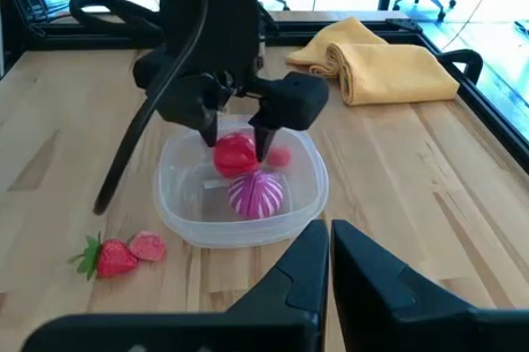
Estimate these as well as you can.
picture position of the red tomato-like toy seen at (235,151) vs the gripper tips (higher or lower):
Higher.
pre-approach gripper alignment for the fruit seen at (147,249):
15 centimeters left / 14 centimeters down.
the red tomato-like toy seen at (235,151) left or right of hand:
Left.
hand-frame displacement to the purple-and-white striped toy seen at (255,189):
5 centimeters left / 10 centimeters down / 26 centimeters forward.
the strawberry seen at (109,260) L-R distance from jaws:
18 centimeters left.
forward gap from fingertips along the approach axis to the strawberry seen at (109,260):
19 centimeters.
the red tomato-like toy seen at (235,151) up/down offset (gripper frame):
6 centimeters down.
